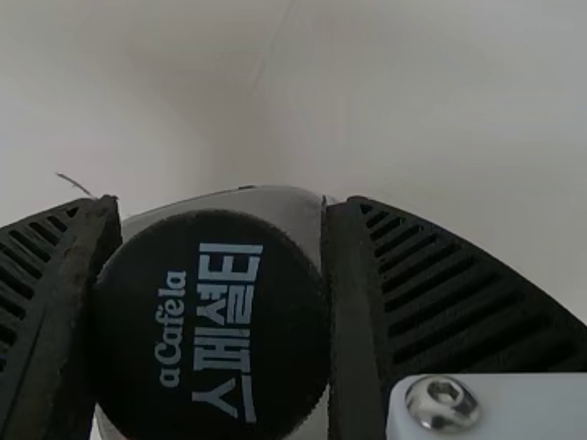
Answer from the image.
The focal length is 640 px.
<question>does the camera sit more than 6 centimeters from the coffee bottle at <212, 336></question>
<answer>yes</answer>
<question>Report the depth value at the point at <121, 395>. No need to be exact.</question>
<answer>9 centimeters</answer>
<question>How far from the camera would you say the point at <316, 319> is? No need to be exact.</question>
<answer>10 centimeters</answer>
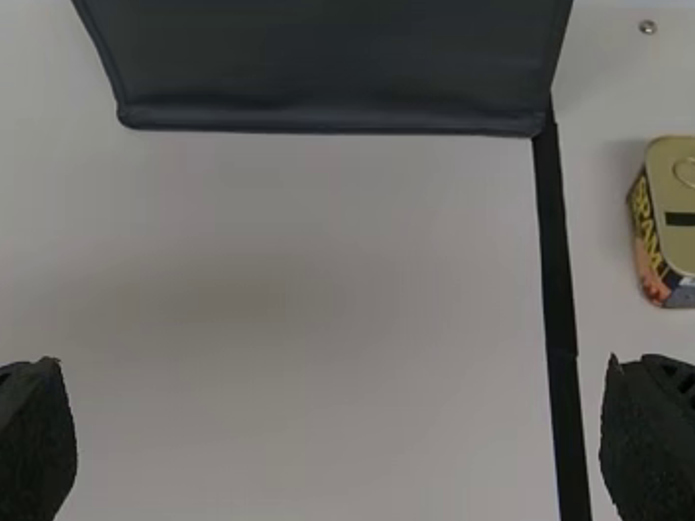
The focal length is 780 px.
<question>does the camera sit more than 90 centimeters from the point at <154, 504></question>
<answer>no</answer>
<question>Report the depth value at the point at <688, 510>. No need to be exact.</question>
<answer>8 centimeters</answer>
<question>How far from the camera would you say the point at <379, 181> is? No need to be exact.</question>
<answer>53 centimeters</answer>
